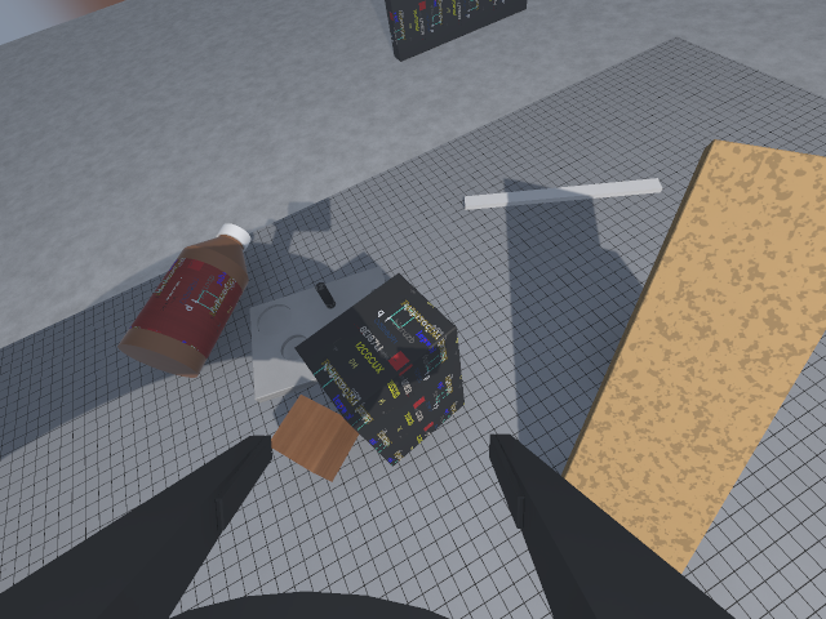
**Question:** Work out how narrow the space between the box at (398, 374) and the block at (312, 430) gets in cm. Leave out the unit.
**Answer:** 0.5

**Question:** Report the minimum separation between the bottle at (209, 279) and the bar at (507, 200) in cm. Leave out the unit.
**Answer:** 22.8

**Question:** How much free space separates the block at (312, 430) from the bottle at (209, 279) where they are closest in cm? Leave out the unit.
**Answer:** 10.8

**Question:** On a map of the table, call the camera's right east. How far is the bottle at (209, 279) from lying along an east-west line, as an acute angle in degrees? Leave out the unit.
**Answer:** 77

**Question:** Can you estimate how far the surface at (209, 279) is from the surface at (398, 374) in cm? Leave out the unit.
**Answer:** 23.7

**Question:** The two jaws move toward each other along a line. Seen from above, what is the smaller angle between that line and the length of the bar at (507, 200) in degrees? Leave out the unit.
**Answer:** 2

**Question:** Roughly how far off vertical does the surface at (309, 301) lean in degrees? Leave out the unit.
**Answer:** 90

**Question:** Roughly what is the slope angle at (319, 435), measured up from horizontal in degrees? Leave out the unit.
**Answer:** 0

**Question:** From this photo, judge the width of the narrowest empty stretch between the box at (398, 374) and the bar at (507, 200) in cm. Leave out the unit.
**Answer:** 18.2

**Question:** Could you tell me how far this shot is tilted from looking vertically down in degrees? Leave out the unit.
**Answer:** 33

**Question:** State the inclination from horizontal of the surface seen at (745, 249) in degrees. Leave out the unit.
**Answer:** 43

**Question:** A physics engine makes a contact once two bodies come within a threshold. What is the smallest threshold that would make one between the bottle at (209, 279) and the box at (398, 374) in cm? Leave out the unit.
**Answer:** 14.1

